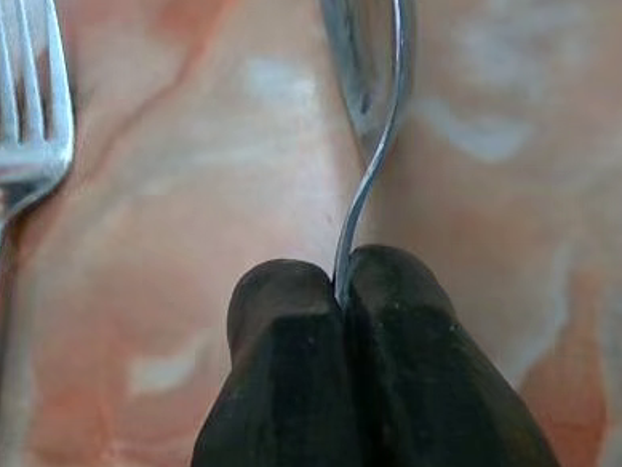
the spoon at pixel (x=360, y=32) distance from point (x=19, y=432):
4.2 inches.
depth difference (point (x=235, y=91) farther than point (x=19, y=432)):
1.1 inches.
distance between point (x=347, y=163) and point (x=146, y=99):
1.9 inches.
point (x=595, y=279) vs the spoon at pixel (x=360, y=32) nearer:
Point (x=595, y=279).
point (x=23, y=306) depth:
4.8 inches.
